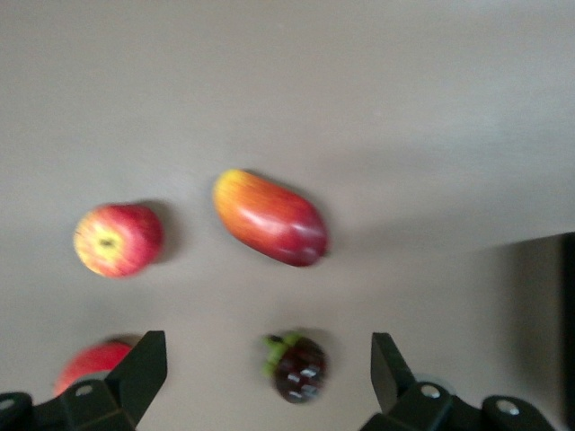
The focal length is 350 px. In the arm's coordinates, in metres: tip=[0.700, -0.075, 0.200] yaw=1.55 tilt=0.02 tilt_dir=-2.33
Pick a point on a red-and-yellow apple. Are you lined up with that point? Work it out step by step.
Red-and-yellow apple: pixel (99, 358)
Spot straight below the gripper: (284, 264)
Error right in the image ~ -0.178 m
Error up in the image ~ -0.082 m
Image right, in the arm's axes = (cos(yaw), sin(yaw)) = (cos(1.55), sin(1.55)) = (0.021, 1.000)
Image up, in the arm's axes = (-sin(yaw), cos(yaw)) = (-1.000, 0.021)
Move = error right * image right + error up * image up = -0.178 * (0.021, 1.000) + (-0.082) * (-1.000, 0.021) = (0.078, -0.180) m
Target = tip + move = (0.700, -0.075) + (0.078, -0.180) = (0.778, -0.255) m
Distance to move = sqrt(0.078**2 + (-0.180)**2) = 0.196 m
Lined up (within 0.02 m)? 0.196 >= 0.02, so no
